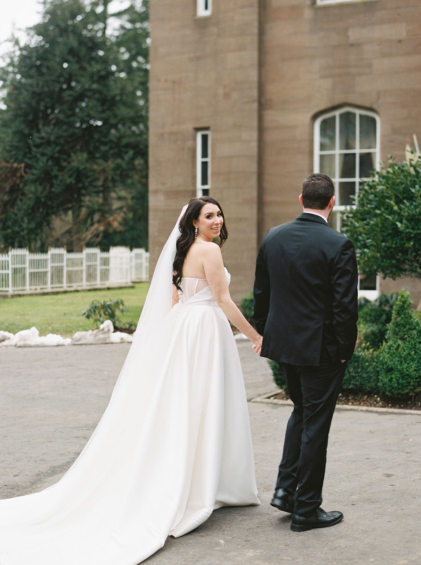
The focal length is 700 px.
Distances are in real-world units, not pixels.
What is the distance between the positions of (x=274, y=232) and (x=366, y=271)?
562cm

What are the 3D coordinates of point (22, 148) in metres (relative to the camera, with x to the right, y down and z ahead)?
(-8.24, -5.84, 30.41)

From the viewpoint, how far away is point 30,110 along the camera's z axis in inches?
1218

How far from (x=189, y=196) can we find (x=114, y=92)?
59.1 feet

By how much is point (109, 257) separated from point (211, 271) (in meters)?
26.8

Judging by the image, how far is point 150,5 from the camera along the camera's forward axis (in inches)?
627

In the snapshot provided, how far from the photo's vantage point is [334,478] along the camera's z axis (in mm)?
5068

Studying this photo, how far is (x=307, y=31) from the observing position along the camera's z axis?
1448 centimetres

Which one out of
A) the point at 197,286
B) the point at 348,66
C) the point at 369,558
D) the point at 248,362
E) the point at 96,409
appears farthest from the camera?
the point at 348,66

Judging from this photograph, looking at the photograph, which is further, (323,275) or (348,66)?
(348,66)

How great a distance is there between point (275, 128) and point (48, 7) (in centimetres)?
2136

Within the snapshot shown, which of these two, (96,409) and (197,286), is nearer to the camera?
(197,286)

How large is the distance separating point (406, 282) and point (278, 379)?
6404mm

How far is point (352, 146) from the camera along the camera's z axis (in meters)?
14.6

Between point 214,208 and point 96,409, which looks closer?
point 214,208

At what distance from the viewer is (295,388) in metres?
4.30

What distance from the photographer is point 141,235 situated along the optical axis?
37076 mm

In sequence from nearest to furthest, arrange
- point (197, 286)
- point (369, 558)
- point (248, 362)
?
point (369, 558)
point (197, 286)
point (248, 362)

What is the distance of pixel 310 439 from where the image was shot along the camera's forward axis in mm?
4102

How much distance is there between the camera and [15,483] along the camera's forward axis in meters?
5.08

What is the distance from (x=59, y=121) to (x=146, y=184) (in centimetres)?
506

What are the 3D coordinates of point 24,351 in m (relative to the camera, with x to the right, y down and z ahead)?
(-3.26, 1.22, 12.23)

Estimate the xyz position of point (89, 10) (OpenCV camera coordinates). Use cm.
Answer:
(-611, -1372, 3511)
